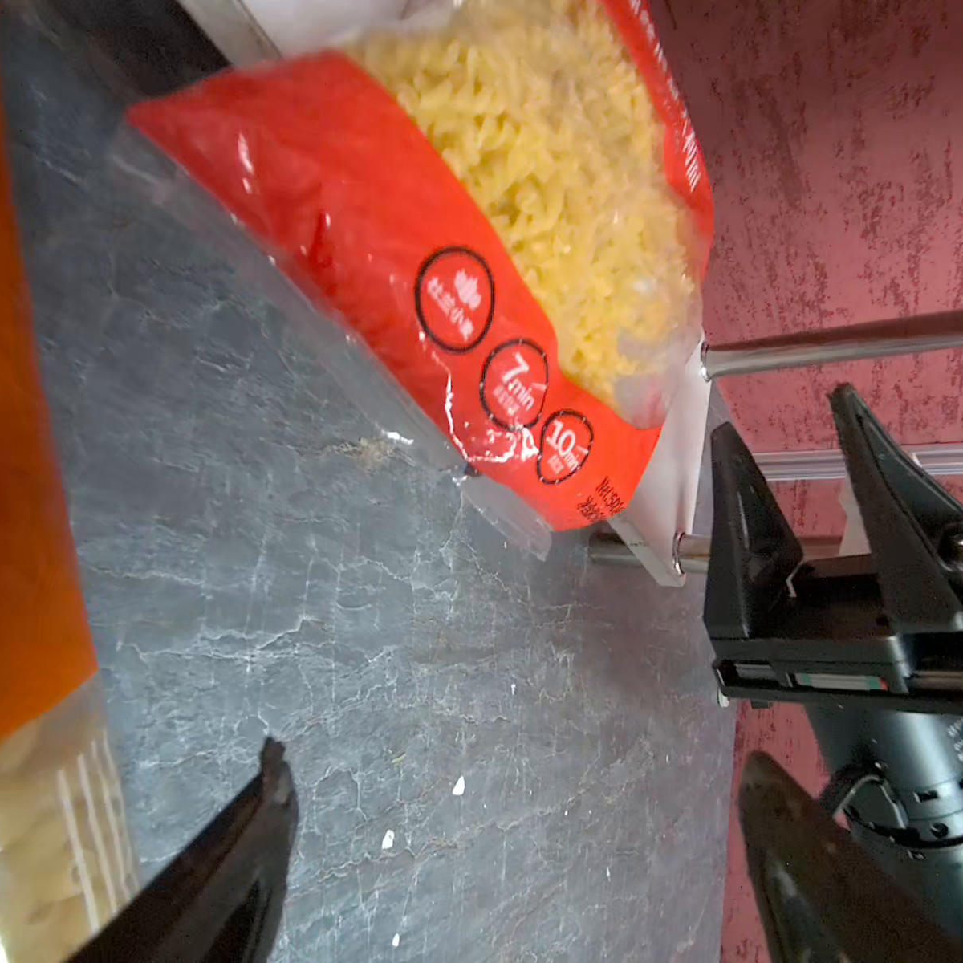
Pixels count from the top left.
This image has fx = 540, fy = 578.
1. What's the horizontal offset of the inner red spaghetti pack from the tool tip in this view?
Left by 11 mm.
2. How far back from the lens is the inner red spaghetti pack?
Approximately 127 mm.
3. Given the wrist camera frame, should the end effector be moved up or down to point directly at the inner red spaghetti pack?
Up.
